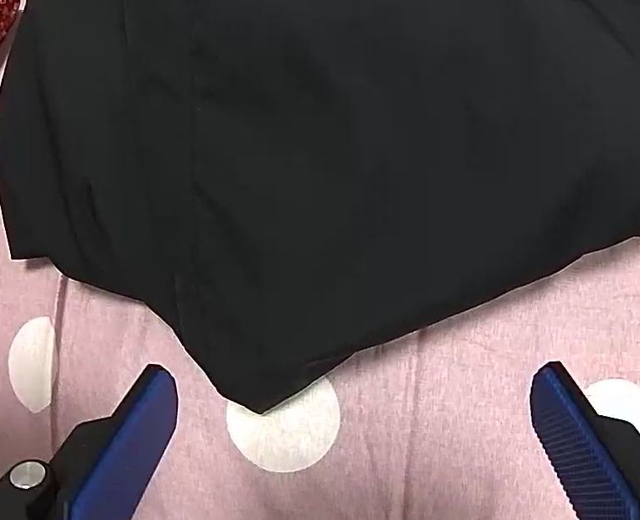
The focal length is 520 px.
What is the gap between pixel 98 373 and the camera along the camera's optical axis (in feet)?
1.039

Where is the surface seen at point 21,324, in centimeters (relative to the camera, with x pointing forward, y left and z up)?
(33.5, 22.1, -5.0)

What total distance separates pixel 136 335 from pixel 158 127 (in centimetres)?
13.9

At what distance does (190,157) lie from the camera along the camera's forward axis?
24.5 centimetres

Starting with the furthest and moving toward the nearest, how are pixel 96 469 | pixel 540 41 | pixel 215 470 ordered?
pixel 215 470, pixel 540 41, pixel 96 469

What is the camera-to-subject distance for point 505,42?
22.3 centimetres

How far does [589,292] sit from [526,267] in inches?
2.88

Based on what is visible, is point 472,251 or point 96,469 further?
point 472,251

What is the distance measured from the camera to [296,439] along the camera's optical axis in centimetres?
29.2

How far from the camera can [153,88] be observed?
9.81 inches

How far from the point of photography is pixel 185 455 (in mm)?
300

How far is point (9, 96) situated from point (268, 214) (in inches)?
8.19

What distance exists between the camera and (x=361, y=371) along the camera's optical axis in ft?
0.963

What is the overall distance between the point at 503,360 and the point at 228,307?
15.7 cm

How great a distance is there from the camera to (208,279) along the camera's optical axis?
9.69 inches

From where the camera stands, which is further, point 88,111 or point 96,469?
point 88,111

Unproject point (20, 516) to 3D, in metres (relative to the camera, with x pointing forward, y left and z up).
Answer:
(0.068, 0.050, -0.043)

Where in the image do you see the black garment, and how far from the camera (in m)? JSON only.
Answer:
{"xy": [346, 103], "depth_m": 0.231}
